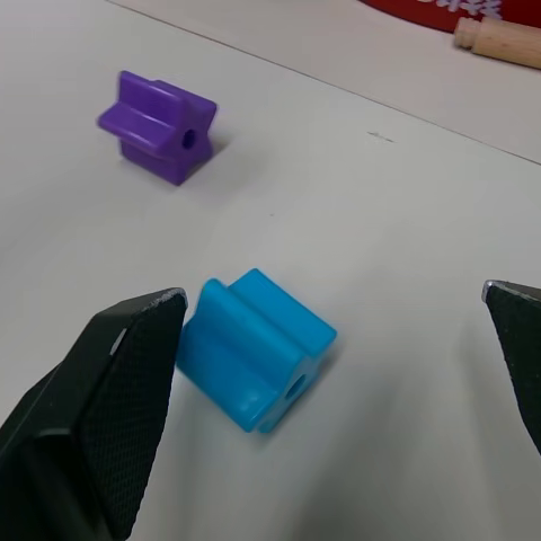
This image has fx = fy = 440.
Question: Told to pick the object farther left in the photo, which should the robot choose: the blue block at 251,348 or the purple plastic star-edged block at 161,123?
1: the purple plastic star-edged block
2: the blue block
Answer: 1: the purple plastic star-edged block

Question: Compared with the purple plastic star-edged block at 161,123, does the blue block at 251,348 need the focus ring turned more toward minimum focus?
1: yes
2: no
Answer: 1: yes

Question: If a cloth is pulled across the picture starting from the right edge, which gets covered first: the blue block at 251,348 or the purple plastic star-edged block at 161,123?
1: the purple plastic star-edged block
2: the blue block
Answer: 2: the blue block

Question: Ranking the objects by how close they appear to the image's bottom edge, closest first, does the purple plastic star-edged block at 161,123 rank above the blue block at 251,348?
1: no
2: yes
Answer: 1: no

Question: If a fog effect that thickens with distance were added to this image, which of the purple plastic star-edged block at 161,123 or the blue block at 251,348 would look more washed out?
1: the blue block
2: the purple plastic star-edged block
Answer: 2: the purple plastic star-edged block

